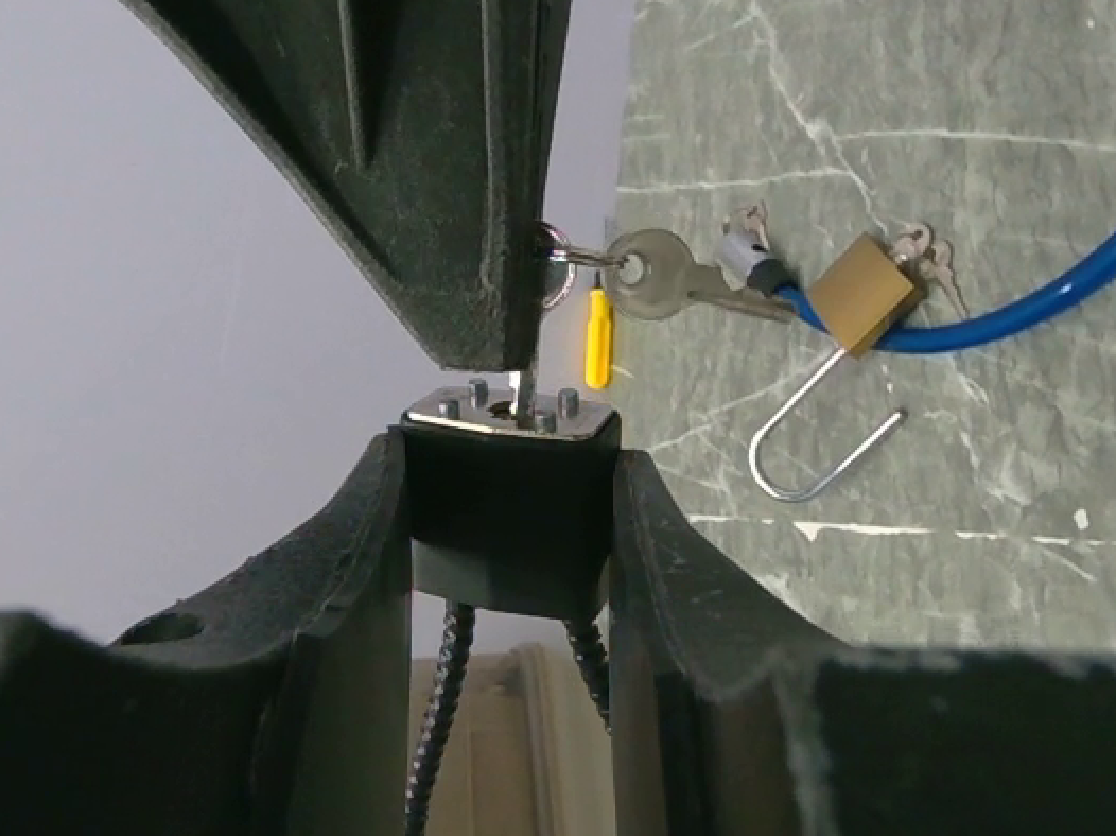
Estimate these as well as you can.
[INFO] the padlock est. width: 1.8 in.
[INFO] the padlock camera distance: 17.9 in.
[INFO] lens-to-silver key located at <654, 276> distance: 5.8 in.
